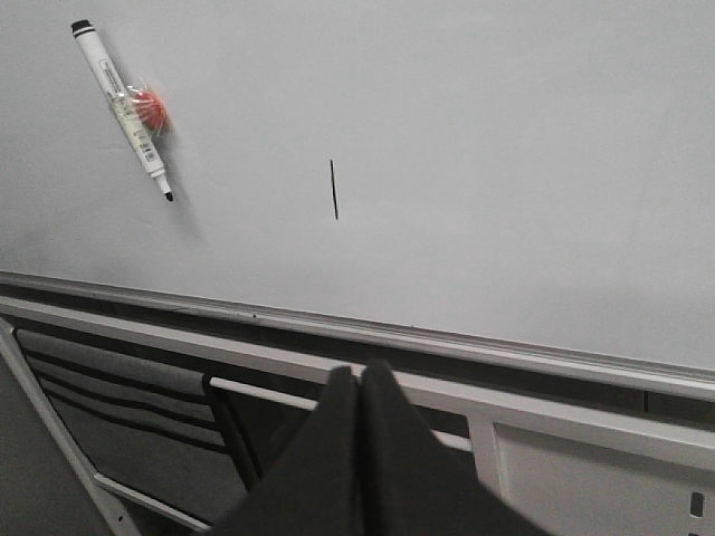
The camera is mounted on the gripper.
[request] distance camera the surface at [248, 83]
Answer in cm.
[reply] The surface at [248, 83] sits about 35.8 cm away.
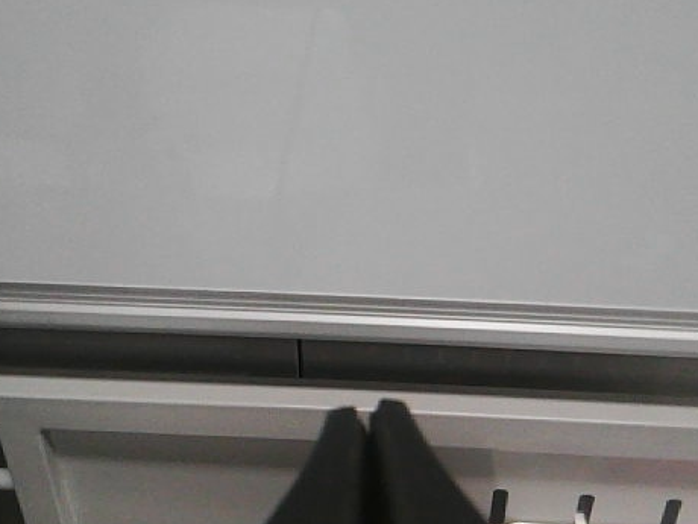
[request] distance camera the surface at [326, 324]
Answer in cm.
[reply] The surface at [326, 324] sits about 29.5 cm away.
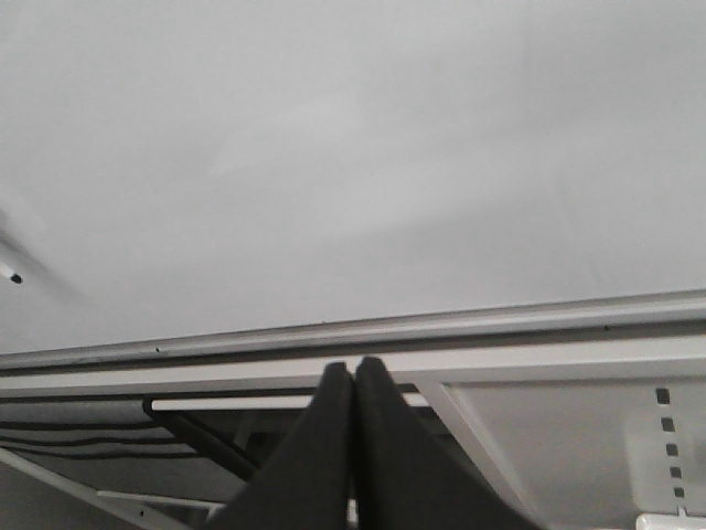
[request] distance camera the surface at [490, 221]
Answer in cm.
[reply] The surface at [490, 221] sits about 24.6 cm away.
